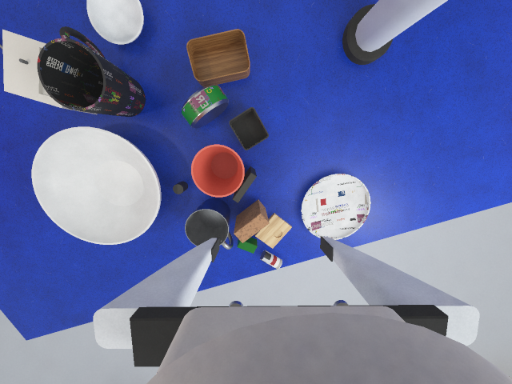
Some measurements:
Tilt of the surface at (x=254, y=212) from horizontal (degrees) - 89°
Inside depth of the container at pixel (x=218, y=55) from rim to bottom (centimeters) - 3.4 centimetres
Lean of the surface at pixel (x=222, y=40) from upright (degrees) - 2°
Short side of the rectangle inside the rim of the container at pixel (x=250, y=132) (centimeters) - 5.2 centimetres
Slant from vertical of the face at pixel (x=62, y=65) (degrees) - 2°
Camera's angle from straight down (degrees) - 15°
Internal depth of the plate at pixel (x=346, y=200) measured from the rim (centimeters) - 1.2 centimetres
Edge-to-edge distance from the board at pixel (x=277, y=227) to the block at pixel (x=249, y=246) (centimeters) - 0.7 centimetres
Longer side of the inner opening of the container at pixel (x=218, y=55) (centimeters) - 10.1 centimetres
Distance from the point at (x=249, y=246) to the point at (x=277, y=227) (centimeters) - 8.0 centimetres
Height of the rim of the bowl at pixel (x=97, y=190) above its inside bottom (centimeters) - 6.1 centimetres
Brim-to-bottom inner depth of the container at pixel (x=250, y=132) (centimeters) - 3.2 centimetres
